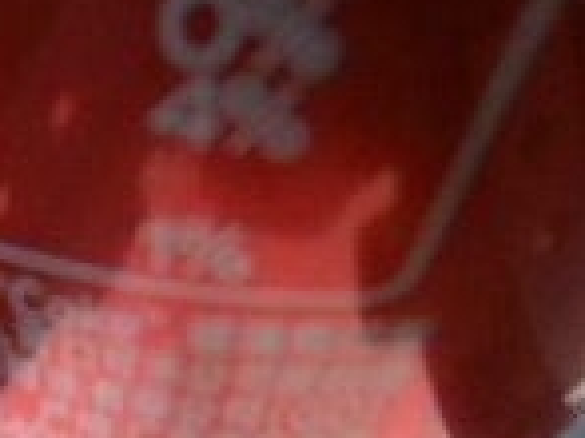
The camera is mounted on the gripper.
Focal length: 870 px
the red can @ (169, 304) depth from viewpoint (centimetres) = 4.2
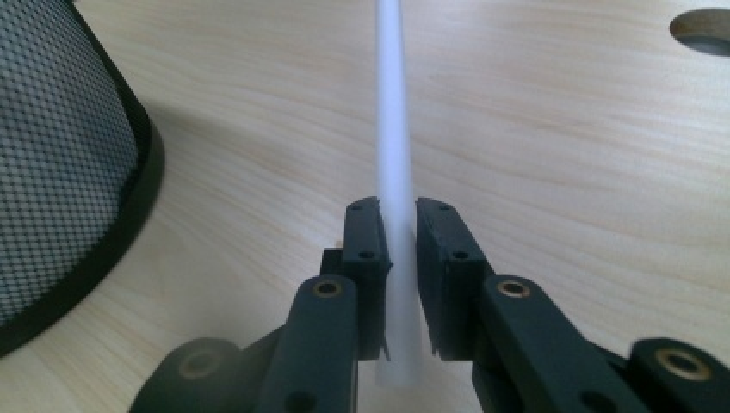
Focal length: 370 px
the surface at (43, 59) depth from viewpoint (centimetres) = 15.3
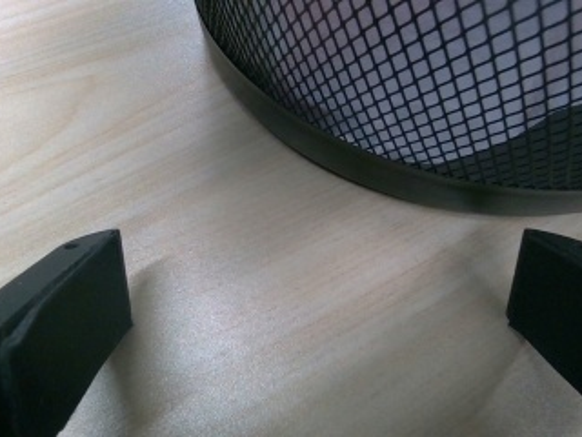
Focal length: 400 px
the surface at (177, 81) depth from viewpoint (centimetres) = 18.4
